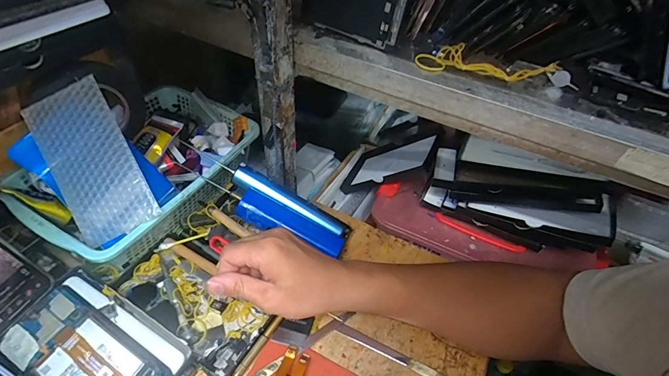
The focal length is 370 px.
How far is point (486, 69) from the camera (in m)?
0.341
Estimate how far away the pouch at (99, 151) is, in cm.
40.6
